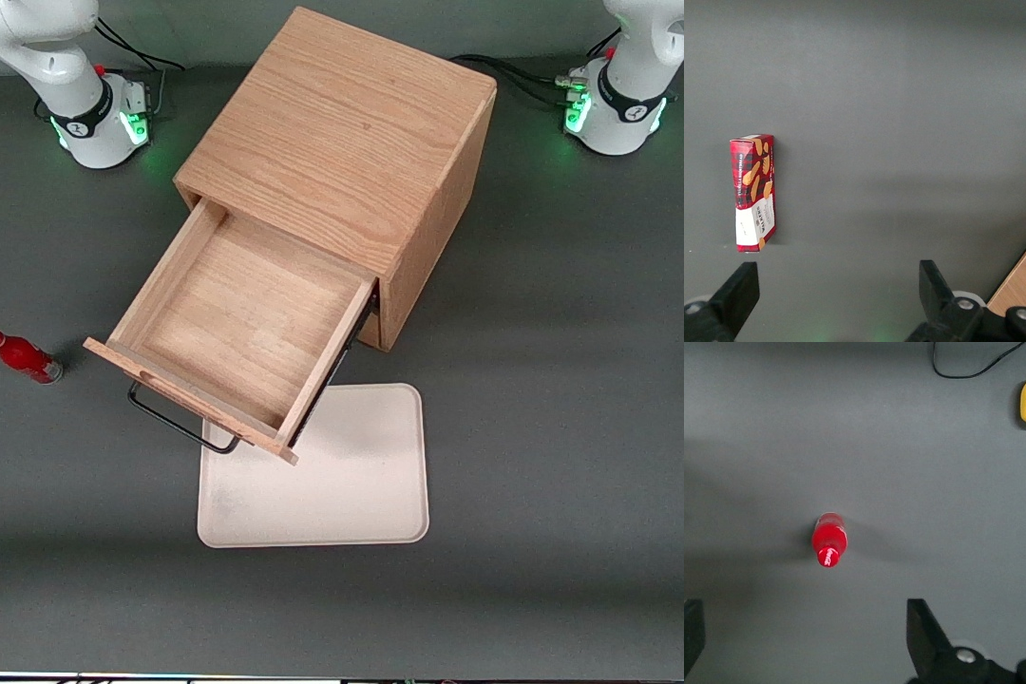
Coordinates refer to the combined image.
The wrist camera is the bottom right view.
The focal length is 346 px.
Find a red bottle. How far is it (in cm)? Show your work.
Position in the image: (830, 540)
Endpoints: (811, 540), (847, 540)
Size in pixels = 847 − 811 = 36 px
Real size ≈ 5.0 cm
Distance = focal length × real size / size in pixels = 346 × 5.0 / 36 = 48.1 cm
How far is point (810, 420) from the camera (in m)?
0.596
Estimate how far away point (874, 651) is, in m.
0.635
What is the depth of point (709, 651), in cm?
64.2
